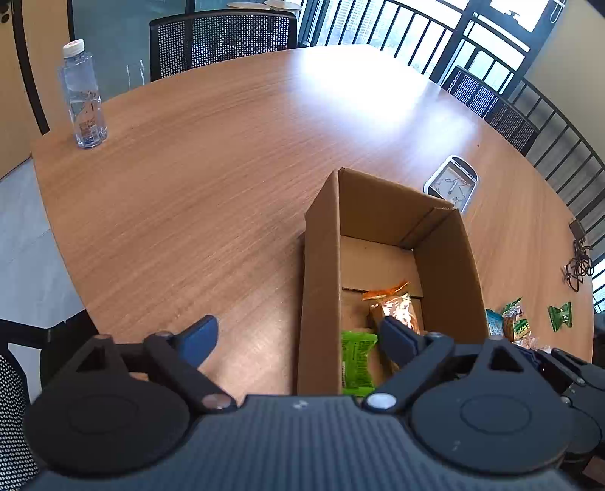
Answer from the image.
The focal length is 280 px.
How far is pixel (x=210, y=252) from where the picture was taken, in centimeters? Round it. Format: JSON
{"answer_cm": 29}
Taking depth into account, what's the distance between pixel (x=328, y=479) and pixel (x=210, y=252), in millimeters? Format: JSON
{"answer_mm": 276}
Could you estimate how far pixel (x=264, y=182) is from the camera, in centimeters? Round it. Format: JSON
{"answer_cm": 36}
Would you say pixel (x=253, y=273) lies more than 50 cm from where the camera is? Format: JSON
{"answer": false}
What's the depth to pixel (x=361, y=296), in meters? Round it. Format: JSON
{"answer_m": 0.30}
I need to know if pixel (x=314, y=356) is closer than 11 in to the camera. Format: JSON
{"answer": true}
